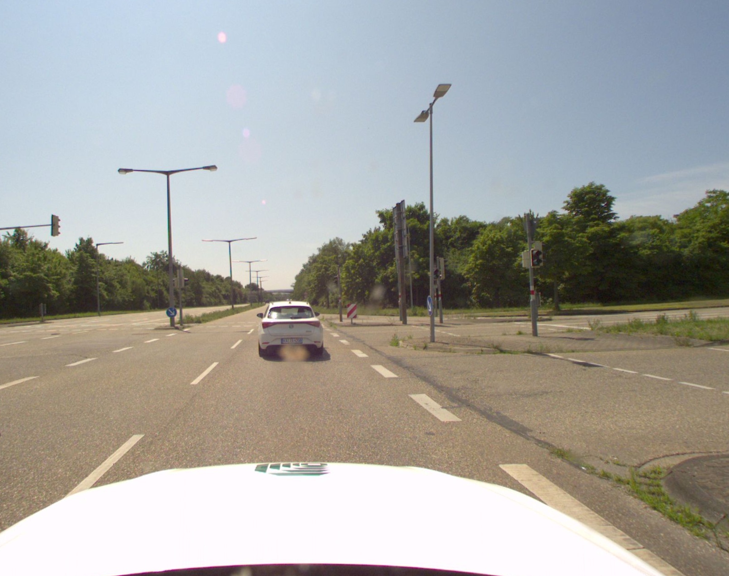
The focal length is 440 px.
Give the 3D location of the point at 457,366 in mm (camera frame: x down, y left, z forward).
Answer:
(1626, -1849, 9788)

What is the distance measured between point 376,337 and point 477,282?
30.9 m

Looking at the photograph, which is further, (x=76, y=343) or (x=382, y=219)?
(x=382, y=219)

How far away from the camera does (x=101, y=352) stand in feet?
39.8

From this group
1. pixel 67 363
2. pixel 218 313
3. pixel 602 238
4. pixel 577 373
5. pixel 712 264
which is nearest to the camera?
pixel 577 373

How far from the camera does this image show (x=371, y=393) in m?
7.01

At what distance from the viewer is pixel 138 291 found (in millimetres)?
71774

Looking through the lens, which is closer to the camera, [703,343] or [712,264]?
[703,343]

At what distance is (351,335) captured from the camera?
711 inches

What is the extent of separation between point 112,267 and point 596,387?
80608 mm

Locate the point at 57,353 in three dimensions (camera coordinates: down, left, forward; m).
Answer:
(1.97, 9.28, 11.94)

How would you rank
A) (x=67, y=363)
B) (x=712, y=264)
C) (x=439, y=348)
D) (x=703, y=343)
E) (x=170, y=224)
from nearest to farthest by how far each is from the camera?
(x=67, y=363) < (x=439, y=348) < (x=703, y=343) < (x=170, y=224) < (x=712, y=264)

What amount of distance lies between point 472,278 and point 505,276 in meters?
2.82

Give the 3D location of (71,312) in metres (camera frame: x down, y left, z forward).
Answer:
(3.02, 37.22, 50.61)

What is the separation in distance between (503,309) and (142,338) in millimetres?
29844

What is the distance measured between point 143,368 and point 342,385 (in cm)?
480

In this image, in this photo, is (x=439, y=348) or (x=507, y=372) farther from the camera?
(x=439, y=348)

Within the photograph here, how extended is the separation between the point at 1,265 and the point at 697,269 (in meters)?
69.5

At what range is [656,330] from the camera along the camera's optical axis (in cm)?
1584

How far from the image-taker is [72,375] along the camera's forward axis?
834 cm

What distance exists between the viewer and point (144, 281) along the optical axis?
239 ft

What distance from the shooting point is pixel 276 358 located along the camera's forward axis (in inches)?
434

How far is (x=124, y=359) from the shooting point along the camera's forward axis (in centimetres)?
1057
